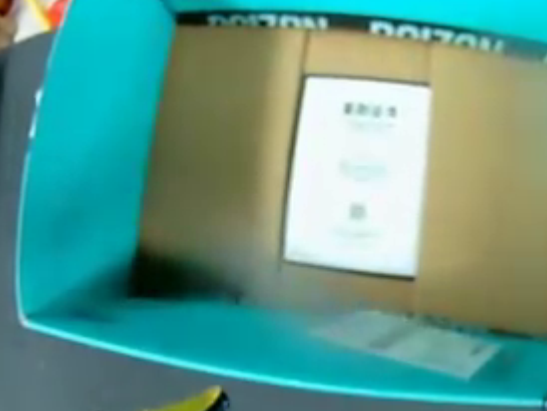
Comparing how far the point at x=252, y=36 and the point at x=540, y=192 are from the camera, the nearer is the point at x=540, y=192.
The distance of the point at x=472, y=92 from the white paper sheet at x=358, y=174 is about 4.8 inches.
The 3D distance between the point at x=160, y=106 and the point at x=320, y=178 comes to 6.8 inches.
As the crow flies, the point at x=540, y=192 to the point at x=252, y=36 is 11.5 inches.
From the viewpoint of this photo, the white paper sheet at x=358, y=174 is 13.5 inches away.
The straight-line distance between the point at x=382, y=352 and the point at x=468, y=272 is 4.9 inches.
